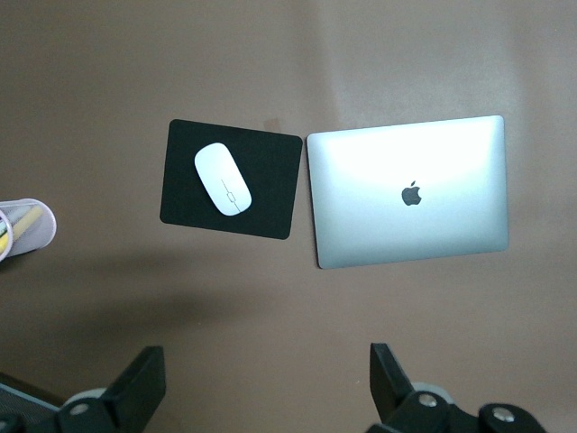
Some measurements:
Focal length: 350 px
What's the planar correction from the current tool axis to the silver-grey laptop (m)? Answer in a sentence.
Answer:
Shift it 0.199 m to the right and 0.073 m up.
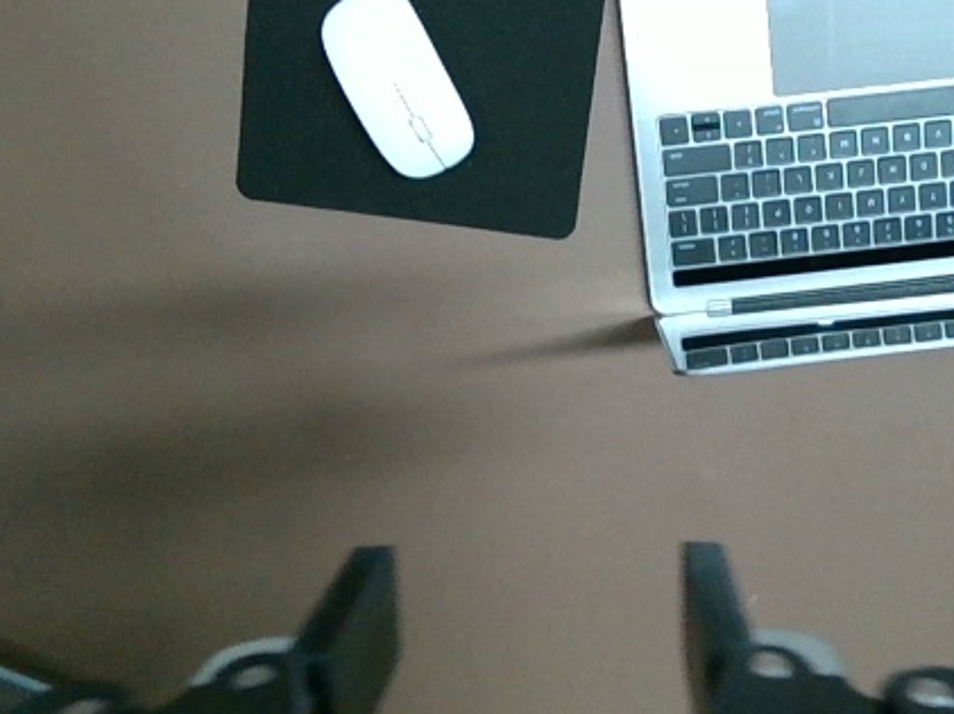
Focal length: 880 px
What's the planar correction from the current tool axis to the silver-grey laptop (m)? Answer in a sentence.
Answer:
Shift it 0.183 m to the right and 0.109 m up.
